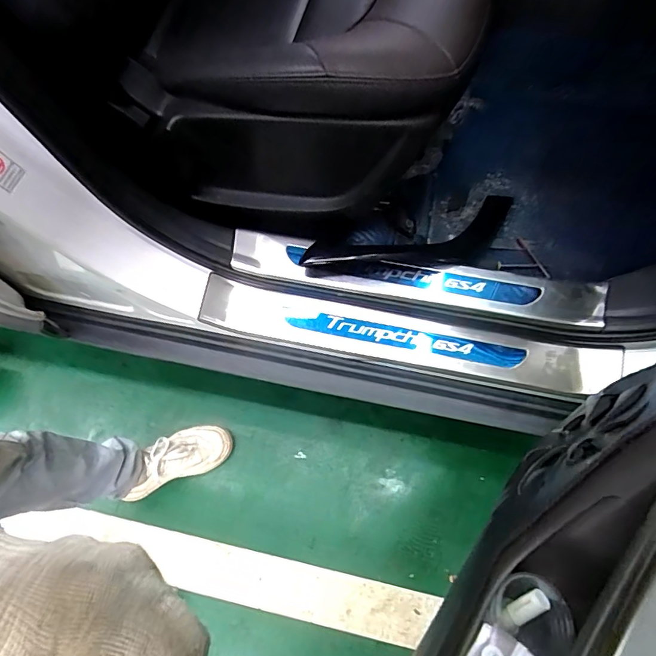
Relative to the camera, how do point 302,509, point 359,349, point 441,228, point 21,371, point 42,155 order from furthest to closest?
1. point 21,371
2. point 302,509
3. point 441,228
4. point 359,349
5. point 42,155

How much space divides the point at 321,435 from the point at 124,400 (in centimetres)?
50.1

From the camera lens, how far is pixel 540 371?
640mm

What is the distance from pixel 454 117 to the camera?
718 mm

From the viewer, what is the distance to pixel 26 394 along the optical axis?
3.573 ft

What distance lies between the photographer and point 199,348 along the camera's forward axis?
2.555 feet

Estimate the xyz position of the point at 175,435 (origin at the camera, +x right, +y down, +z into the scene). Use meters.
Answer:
(-0.349, 0.245, 0.996)

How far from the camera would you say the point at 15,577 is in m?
0.181

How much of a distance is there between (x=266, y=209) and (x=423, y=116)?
0.275 m

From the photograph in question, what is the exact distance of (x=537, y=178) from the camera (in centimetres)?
81.5

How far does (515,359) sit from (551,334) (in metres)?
0.061

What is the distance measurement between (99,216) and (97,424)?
2.169 ft

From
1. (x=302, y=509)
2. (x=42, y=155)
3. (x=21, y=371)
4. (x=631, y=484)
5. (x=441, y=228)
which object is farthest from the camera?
(x=21, y=371)

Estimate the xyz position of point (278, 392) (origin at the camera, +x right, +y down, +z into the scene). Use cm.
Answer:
(-12.1, 15.8, 107.3)

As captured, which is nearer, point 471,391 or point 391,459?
point 471,391

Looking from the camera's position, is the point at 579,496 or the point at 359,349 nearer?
the point at 579,496

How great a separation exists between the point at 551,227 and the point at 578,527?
0.603 metres

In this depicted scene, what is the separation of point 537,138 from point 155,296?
28.68 inches

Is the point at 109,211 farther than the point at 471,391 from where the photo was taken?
No

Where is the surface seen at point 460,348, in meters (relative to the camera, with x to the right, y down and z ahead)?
(0.204, 0.032, 0.669)

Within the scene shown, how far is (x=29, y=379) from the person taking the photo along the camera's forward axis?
110.1cm

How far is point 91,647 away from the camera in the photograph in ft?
0.561

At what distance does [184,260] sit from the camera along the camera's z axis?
68.1 cm
